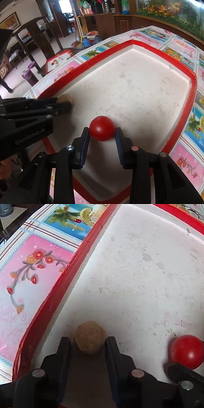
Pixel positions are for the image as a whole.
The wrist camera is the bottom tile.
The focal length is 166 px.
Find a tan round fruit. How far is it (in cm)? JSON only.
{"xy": [91, 337], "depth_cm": 11.0}
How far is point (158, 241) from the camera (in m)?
0.20
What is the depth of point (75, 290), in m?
0.15
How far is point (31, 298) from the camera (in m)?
0.14
